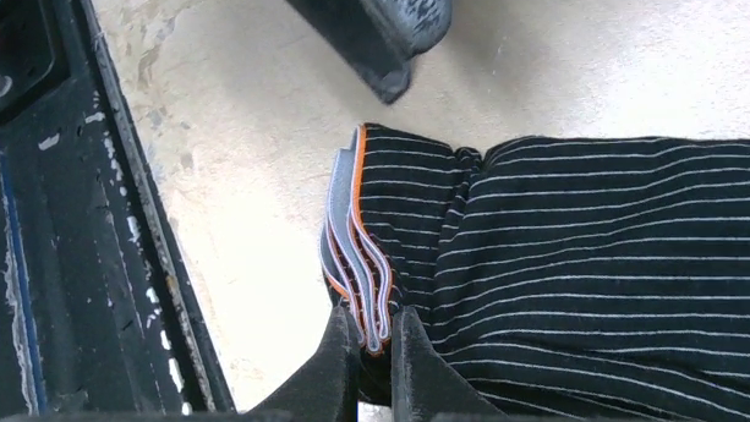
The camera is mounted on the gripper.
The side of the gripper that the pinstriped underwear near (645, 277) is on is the right.
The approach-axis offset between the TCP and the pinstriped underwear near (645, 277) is 0.5 cm.
